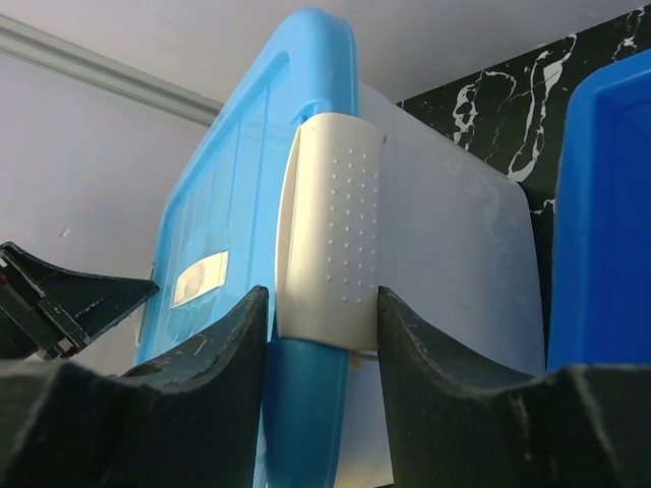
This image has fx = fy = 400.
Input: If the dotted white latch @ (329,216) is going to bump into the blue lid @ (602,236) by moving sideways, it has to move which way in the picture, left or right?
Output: right
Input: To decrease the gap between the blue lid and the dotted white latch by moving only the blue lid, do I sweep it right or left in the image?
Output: left
